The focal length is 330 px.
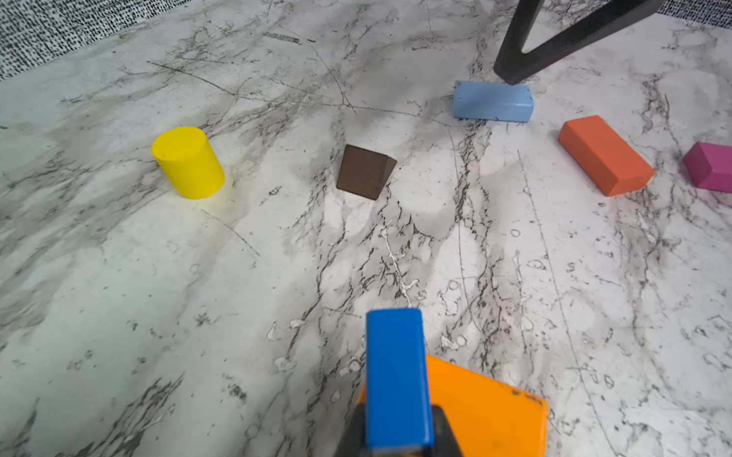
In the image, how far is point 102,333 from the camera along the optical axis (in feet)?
0.564

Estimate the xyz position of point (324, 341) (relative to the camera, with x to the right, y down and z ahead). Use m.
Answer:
(-0.019, 0.051, 0.162)

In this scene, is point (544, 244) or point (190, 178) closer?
point (544, 244)

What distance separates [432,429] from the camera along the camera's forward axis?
7.3cm

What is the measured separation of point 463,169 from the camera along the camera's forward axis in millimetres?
227

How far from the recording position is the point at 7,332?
176 millimetres

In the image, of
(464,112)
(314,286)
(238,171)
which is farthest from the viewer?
(464,112)

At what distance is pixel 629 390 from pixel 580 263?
0.211 ft

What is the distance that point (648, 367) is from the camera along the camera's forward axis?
0.471 ft

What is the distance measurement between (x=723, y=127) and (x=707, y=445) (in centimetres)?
25.1

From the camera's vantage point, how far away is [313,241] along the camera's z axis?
0.648 feet

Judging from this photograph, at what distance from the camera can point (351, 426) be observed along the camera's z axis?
0.078 meters

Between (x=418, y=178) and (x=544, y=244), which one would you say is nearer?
(x=544, y=244)

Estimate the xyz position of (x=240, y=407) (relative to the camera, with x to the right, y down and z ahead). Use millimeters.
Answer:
(-53, 72, 147)

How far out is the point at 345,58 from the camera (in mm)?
323

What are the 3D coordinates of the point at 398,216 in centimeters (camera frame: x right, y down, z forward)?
(2.1, -0.7, 20.5)

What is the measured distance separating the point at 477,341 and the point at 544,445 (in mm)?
64

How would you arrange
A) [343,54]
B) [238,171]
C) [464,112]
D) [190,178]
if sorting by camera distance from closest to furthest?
1. [190,178]
2. [238,171]
3. [464,112]
4. [343,54]

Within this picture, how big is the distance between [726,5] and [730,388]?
1.664 feet

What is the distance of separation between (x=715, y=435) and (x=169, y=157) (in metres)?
0.296

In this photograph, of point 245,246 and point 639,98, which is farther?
point 639,98

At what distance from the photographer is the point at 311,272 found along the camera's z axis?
18.5 centimetres

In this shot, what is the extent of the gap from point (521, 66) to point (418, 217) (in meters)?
0.094
